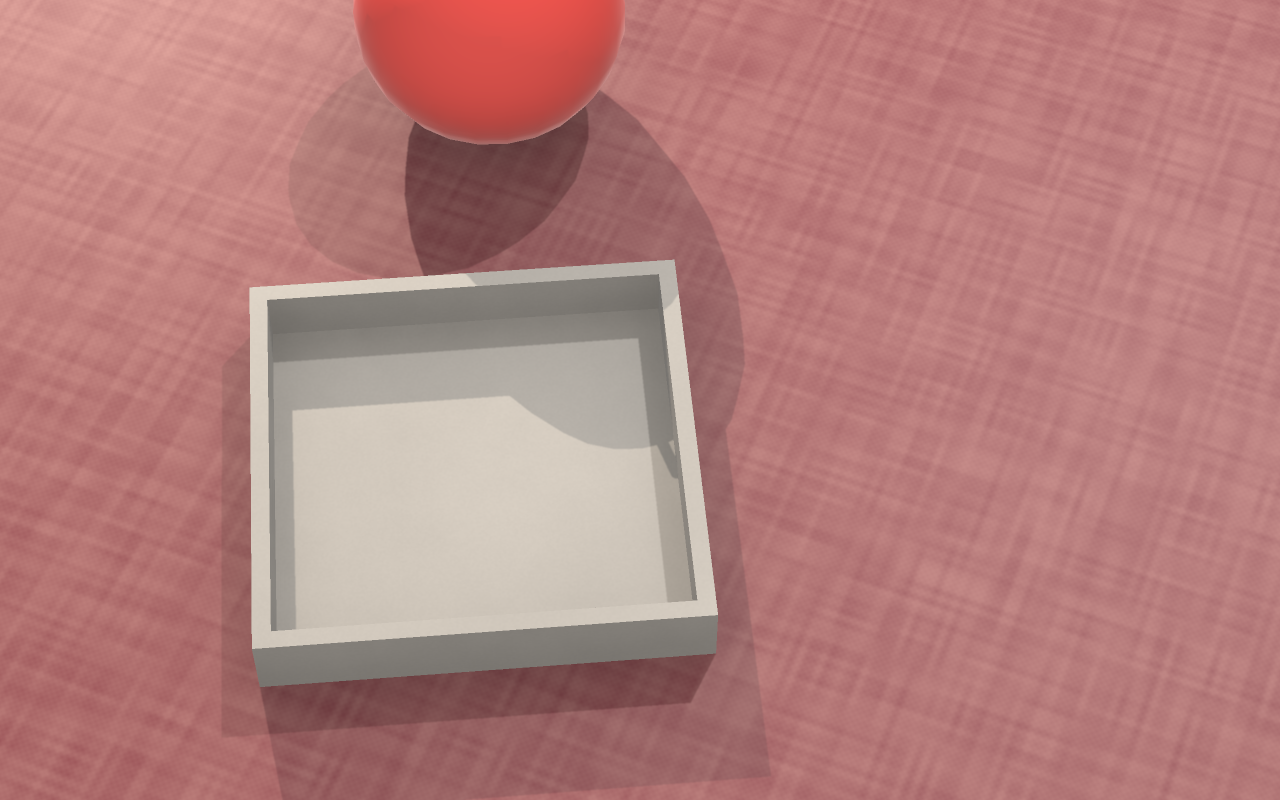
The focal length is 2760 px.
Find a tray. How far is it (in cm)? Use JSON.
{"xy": [474, 475], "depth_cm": 64.5}
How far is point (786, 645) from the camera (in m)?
0.621
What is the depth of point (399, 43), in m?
0.669
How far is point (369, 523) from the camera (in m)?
0.637
